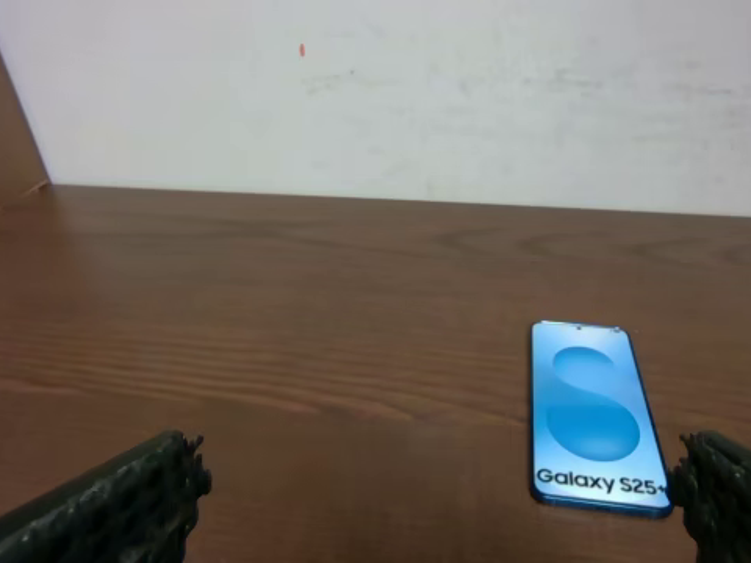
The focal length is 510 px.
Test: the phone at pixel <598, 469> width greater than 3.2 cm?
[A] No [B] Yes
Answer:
B
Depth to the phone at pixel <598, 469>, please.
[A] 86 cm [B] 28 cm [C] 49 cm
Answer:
B
